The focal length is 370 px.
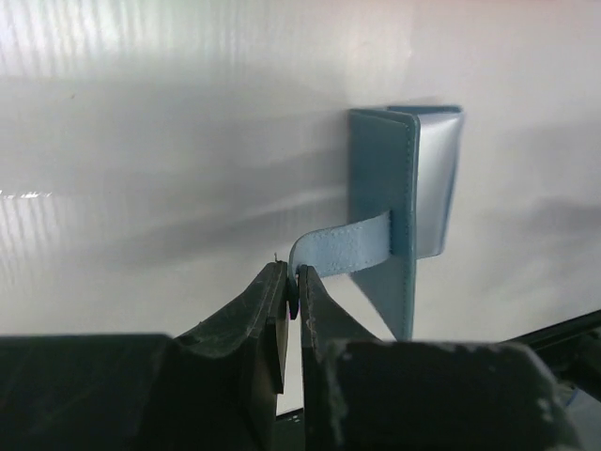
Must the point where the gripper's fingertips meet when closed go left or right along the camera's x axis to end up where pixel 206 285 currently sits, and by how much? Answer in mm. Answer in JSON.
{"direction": "left", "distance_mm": 50}

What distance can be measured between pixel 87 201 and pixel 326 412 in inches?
6.63

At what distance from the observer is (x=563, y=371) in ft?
1.362

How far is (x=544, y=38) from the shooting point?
0.798ft

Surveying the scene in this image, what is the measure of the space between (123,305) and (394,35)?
0.664ft

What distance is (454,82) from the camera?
0.739 feet

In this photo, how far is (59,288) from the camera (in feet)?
0.560

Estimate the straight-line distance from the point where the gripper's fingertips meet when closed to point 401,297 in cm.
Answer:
4.9

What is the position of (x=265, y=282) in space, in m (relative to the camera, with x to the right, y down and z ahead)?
(-0.012, 0.017, 0.116)

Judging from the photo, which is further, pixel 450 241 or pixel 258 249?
pixel 450 241

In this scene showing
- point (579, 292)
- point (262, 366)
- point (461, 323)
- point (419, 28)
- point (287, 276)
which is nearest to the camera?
point (262, 366)

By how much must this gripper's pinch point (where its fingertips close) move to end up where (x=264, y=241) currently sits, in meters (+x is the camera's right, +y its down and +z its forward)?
(-0.018, -0.009, 0.058)

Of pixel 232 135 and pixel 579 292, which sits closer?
pixel 232 135

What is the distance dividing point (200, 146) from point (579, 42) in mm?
275

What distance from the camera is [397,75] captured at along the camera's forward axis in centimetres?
20.7

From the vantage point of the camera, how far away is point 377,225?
6.29 inches

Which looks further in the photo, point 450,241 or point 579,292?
point 579,292

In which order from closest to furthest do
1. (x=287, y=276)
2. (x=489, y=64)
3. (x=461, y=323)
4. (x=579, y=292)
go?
(x=287, y=276)
(x=489, y=64)
(x=461, y=323)
(x=579, y=292)

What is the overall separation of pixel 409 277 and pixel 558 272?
28.5cm

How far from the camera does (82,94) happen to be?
14.9 centimetres

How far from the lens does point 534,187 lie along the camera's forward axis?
0.962 feet

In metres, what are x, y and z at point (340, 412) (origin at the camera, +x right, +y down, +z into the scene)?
(0.003, 0.015, 0.030)

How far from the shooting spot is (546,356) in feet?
1.279

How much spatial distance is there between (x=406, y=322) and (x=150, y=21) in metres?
0.166

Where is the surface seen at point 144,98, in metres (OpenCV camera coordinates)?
(-0.070, -0.057, 0.159)

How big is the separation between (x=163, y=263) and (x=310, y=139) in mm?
101

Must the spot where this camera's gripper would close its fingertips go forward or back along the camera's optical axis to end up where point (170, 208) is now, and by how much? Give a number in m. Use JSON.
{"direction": "forward", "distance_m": 0.030}
